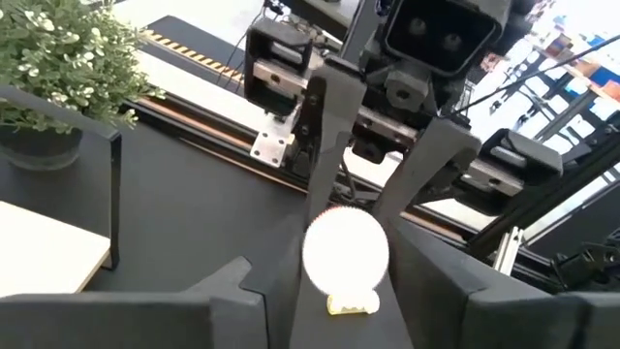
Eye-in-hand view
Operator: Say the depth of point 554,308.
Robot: roughly 3.9 centimetres
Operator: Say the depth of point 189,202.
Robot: roughly 40.9 centimetres
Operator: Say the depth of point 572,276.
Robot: roughly 63.1 centimetres
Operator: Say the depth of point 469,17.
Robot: roughly 14.0 centimetres
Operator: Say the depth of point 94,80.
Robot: roughly 27.7 centimetres
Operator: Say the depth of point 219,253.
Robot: roughly 37.8 centimetres
